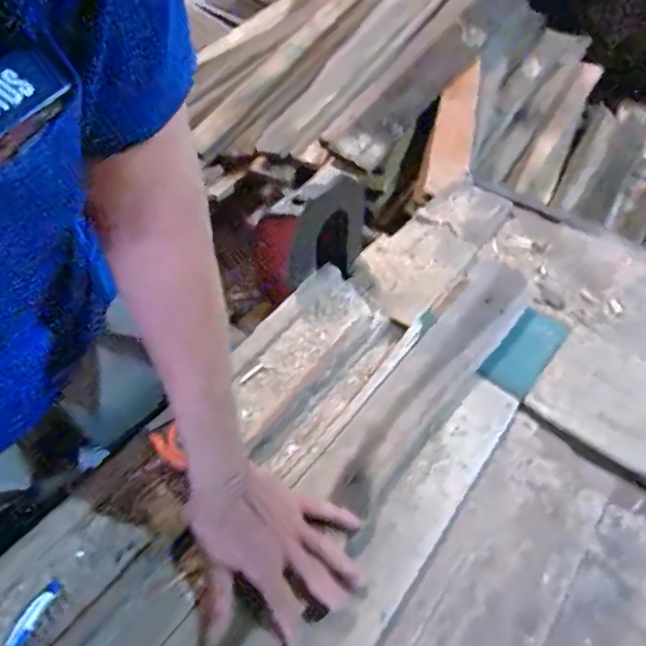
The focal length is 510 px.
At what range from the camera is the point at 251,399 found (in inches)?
22.21

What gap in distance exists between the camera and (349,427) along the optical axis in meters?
0.575

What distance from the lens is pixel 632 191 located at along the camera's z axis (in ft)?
5.730

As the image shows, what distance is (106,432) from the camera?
1.723 ft

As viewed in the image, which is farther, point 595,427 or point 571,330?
point 571,330

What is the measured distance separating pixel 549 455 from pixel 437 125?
0.873 m

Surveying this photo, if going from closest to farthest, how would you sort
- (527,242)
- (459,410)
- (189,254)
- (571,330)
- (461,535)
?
(189,254), (461,535), (459,410), (571,330), (527,242)

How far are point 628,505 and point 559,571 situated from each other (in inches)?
4.46

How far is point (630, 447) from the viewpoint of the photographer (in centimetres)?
60.1

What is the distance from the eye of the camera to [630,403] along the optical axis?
25.04 inches

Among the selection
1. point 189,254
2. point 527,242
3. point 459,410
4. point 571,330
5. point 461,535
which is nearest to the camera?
point 189,254

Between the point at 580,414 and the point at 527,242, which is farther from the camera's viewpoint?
the point at 527,242

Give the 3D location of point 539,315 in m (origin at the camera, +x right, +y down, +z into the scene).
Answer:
(0.309, -0.010, 0.725)

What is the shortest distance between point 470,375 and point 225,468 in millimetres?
326

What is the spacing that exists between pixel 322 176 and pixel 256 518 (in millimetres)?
821

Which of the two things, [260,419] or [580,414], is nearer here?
[260,419]

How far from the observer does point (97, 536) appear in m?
0.482

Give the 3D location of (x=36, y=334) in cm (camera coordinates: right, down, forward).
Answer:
(-21.2, 0.8, 37.5)

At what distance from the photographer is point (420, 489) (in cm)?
55.4

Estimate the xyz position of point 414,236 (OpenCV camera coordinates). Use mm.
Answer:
(145, -139, 810)

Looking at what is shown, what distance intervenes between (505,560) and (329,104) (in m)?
1.063

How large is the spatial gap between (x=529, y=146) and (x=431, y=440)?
4.491ft

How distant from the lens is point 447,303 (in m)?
0.716
